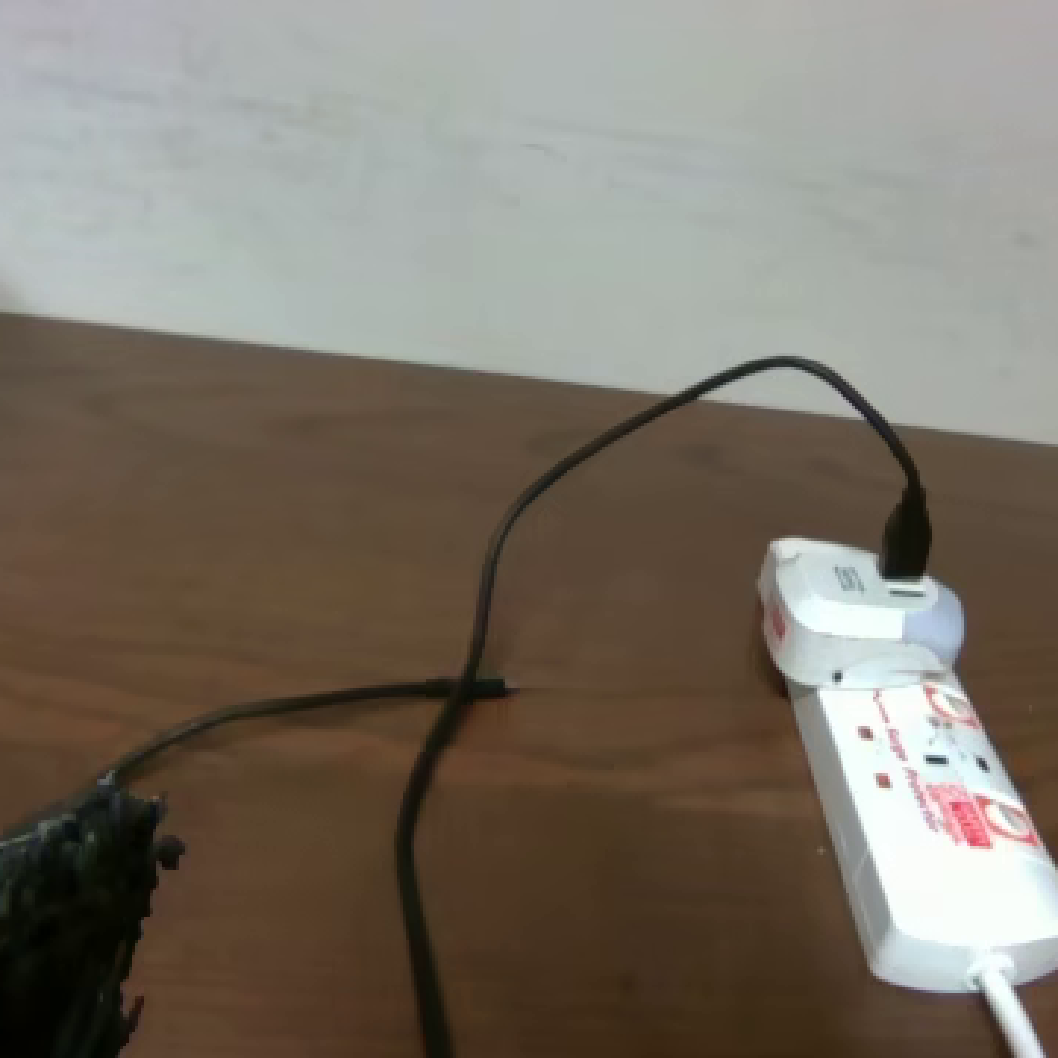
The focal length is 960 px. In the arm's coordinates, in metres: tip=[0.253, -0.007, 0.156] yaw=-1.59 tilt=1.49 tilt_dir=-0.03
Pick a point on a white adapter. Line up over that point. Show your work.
White adapter: at (962, 909)
Spot straight below the gripper: below the image
Error right in the image ~ 0.114 m
Error up in the image ~ 0.114 m
Image right, in the arm's axes = (cos(yaw), sin(yaw)) = (cos(-1.59), sin(-1.59)) = (-0.019, -1.000)
Image up, in the arm's axes = (-sin(yaw), cos(yaw)) = (1.000, -0.019)
Move = error right * image right + error up * image up = 0.114 * (-0.019, -1.000) + 0.114 * (1.000, -0.019) = (0.112, -0.116) m
Target = tip + move = (0.253, -0.007) + (0.112, -0.116) = (0.365, -0.123) m
Length of the move = sqrt(0.112**2 + (-0.116)**2) = 0.161 m
Lined up to begin with (within 0.02 m)? 0.161 >= 0.02, so no
